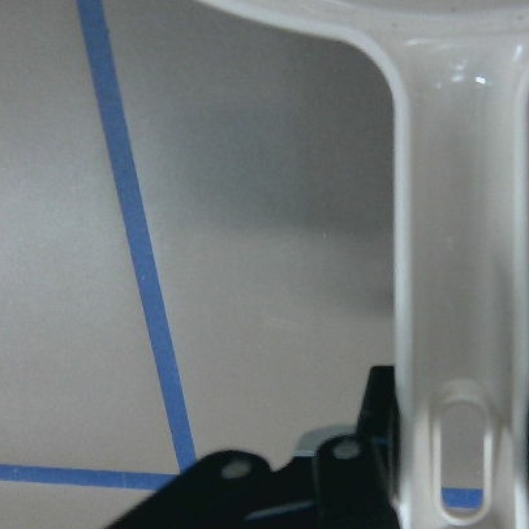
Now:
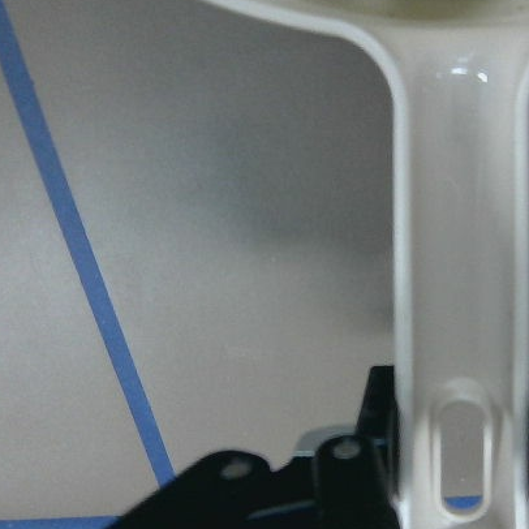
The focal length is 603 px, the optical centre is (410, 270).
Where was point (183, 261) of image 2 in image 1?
[229, 228]
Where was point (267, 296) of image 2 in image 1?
[310, 272]
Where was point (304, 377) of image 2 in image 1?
[336, 355]
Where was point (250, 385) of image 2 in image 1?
[281, 357]
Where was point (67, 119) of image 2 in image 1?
[130, 72]
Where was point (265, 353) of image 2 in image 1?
[300, 328]
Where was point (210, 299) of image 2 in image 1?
[252, 268]
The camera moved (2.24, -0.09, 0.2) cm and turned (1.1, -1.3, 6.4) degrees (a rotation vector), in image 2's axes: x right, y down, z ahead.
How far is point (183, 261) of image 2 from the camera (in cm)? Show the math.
In image 1: (229, 228)
Lens distortion: small
Corrected for the turn = (229, 228) rotated by (-1.1, 1.3, -6.4) degrees = (241, 259)
Disparity in x = 241 − 183 = 58 px
Pixels from centre = 241 − 410 = -169 px
Depth = (focal length × move right − pixels from centre × move ahead) ÷ disparity = (603 × 2.24 − (-169) × 0.2) ÷ 58 = (1350.72 − (-33.8)) ÷ 58 = 1384.52 ÷ 58 = 23.9 cm
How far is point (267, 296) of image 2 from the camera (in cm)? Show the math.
In image 1: (310, 272)
Lens distortion: small
Corrected for the turn = (310, 272) rotated by (-1.1, 1.3, -6.4) degrees = (325, 294)
Disparity in x = 325 − 267 = 58 px
Pixels from centre = 325 − 410 = -85 px
Depth = (focal length × move right − pixels from centre × move ahead) ÷ disparity = (603 × 2.24 − (-85) × 0.2) ÷ 58 = (1350.72 − (-17)) ÷ 58 = 1367.72 ÷ 58 = 23.6 cm
